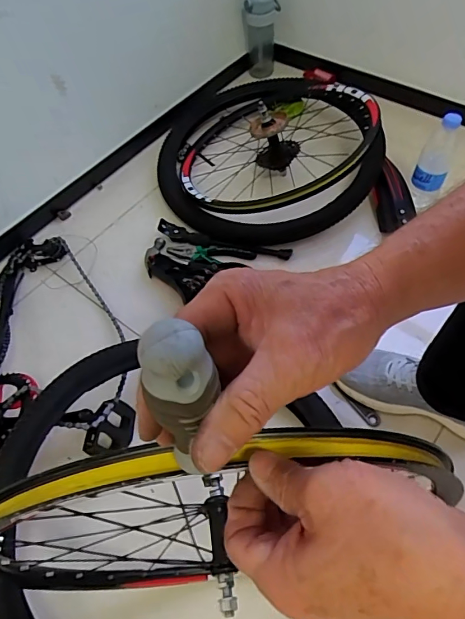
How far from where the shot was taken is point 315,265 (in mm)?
953

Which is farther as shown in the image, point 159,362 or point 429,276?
point 429,276

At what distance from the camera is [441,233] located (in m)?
0.233

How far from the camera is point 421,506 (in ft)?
0.605

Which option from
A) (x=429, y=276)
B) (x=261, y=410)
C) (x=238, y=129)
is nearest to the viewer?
(x=261, y=410)

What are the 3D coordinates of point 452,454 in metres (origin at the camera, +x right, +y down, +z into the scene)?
(0.352, 0.233, 0.696)

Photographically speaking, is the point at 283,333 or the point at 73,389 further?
the point at 73,389

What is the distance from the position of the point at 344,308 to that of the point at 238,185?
836 millimetres

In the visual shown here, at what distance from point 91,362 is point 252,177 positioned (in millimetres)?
590

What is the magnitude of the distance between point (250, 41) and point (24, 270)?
869 mm

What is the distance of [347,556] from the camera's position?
178mm

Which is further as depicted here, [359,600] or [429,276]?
[429,276]

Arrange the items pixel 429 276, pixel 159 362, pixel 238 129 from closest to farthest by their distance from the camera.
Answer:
pixel 159 362, pixel 429 276, pixel 238 129

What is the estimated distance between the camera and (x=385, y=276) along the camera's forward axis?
0.745ft

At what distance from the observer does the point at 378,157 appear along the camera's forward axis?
3.039ft

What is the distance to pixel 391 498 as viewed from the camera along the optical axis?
7.39 inches

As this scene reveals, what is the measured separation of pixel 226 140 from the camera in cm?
105.7

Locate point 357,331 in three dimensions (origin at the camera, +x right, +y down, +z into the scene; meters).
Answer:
(0.062, 0.011, 0.216)

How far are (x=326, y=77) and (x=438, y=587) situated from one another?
1309 mm

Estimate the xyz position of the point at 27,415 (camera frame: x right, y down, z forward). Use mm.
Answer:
(-280, 145, 594)

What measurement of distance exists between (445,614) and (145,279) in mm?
808

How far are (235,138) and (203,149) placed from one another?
95mm

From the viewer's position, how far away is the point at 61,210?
3.291 ft
